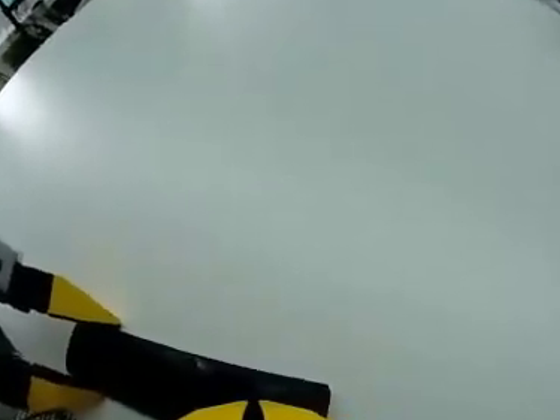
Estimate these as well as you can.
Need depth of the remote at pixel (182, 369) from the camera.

around 131 mm

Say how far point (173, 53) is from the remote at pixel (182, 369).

around 297 mm

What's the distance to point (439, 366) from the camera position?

around 119 mm

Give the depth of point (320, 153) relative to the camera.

around 187 mm

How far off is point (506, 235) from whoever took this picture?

around 141 mm

